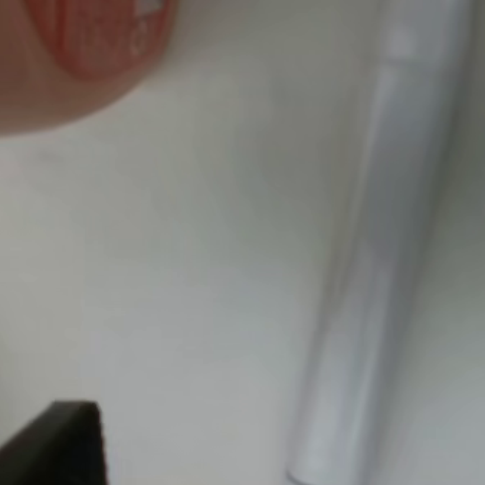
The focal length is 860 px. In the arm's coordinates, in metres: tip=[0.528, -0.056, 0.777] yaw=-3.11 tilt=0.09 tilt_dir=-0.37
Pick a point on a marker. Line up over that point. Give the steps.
Marker: at (396, 202)
Going straight down, the gripper lands at: (376, 282)
Error right in the image ≈ 0.004 m
Error up in the image ≈ 0.016 m
Image right, in the arm's axes = (cos(yaw), sin(yaw)) = (cos(-3.11), sin(-3.11)) = (-1.000, -0.032)
Image up, in the arm's axes = (-sin(yaw), cos(yaw)) = (0.032, -1.000)
Move = error right × image right + error up × image up = 0.004 × (-1.000, -0.032) + 0.016 × (0.032, -1.000) = (-0.003, -0.016) m
Target = tip + move = (0.528, -0.056) + (-0.003, -0.016) = (0.525, -0.072) m
Length of the move = √((-0.003)² + (-0.016)²) = 0.016 m
Lined up to begin with (within 0.02 m)? 0.016 < 0.02, so yes
